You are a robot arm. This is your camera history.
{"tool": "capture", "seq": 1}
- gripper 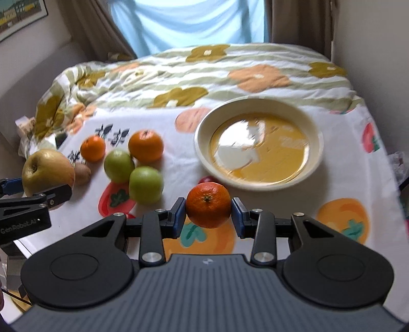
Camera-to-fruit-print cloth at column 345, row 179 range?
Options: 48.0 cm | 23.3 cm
23.3 cm

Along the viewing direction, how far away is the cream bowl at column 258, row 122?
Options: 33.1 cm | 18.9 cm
33.1 cm

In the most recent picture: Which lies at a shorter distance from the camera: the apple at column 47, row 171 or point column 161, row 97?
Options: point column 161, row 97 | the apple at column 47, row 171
the apple at column 47, row 171

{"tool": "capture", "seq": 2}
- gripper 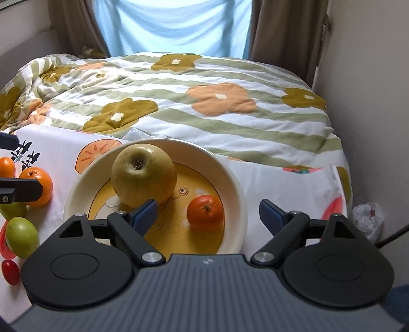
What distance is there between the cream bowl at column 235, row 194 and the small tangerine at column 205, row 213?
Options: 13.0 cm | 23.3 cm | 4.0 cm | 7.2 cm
4.0 cm

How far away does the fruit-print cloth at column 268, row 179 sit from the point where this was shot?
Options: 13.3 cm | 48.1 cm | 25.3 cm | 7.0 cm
25.3 cm

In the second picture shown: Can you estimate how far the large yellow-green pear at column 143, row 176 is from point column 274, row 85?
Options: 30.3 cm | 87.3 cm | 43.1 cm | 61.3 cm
87.3 cm

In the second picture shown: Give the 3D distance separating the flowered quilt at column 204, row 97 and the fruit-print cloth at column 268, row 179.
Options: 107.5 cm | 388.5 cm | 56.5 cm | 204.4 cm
56.5 cm

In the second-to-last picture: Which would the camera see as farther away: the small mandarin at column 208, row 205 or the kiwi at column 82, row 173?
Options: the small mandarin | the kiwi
the kiwi

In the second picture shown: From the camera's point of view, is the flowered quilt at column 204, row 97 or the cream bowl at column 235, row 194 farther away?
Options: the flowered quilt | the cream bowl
the flowered quilt

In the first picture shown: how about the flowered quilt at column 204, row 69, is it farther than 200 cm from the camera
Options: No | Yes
No

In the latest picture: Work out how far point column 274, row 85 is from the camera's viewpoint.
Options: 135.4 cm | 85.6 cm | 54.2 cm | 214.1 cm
85.6 cm

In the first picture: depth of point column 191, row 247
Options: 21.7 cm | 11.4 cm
21.7 cm

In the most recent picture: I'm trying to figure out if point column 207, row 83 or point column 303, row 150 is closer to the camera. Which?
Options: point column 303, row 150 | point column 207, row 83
point column 303, row 150

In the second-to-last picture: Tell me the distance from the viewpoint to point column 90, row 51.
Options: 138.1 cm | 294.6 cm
138.1 cm

